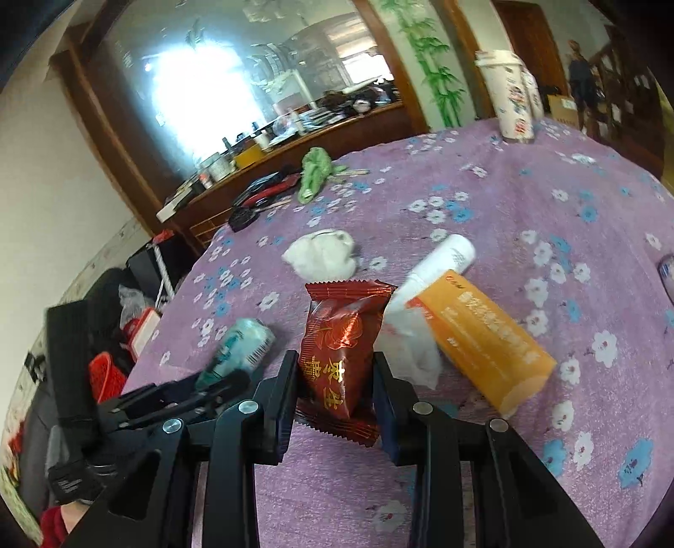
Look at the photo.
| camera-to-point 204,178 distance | 35.6 inches. |
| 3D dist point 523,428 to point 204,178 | 45.6 inches. |
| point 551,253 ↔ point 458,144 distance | 14.3 inches. |
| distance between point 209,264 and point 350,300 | 17.5 inches. |
